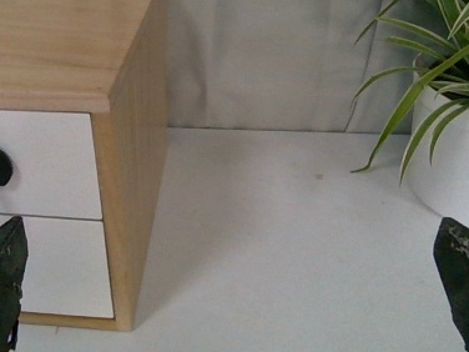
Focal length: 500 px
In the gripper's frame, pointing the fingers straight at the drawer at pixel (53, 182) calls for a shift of 8.7 centimetres to the left and 11.8 centimetres down.
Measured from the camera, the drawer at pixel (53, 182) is 30.5 centimetres away.
